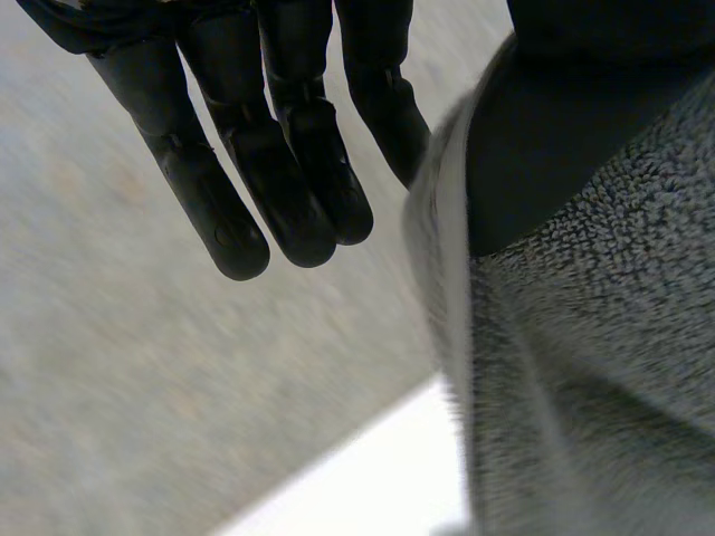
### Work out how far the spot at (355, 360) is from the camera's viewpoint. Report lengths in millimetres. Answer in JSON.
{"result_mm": 581}

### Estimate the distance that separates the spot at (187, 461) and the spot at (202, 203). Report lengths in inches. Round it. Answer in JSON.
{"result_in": 19}

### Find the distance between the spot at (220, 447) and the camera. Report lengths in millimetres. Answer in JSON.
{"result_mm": 518}

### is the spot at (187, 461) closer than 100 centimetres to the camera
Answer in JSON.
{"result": true}

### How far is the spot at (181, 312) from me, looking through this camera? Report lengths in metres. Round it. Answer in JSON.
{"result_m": 0.51}

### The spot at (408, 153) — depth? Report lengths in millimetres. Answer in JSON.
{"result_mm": 149}

